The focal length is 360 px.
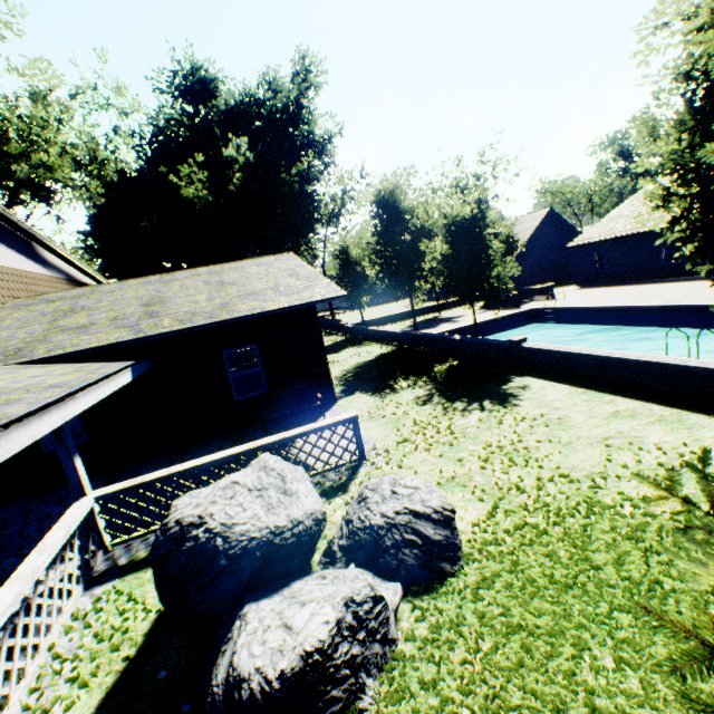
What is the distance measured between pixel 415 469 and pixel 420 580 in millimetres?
2696

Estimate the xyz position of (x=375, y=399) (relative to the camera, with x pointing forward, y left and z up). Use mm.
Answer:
(11523, -594, -1386)

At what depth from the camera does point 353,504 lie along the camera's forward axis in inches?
223

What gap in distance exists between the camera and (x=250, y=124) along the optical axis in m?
46.5

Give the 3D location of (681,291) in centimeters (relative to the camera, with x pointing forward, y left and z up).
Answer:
(1891, -1716, 346)

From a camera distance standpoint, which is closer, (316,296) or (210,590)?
(210,590)

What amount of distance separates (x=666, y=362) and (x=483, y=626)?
23.2ft

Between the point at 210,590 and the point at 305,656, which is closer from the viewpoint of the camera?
the point at 305,656

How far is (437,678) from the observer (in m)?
3.23

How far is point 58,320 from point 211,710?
11196 mm

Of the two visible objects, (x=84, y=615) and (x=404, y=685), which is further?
(x=84, y=615)

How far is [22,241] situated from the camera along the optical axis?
15.0m

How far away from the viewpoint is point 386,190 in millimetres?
18422

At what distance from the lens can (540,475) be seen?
5.89 metres

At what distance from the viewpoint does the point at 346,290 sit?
28.3 meters

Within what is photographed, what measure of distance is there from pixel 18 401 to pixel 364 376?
445 inches

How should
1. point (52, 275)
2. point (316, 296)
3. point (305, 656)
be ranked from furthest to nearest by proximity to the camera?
point (52, 275) > point (316, 296) > point (305, 656)

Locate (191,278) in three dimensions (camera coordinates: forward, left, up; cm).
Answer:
(1372, 637, 302)

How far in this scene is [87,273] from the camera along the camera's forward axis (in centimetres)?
2034

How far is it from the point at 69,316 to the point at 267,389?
6.23 metres

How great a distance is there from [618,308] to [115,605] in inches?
881

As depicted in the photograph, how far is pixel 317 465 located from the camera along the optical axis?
7.84 metres

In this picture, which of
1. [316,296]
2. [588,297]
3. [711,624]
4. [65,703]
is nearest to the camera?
[711,624]
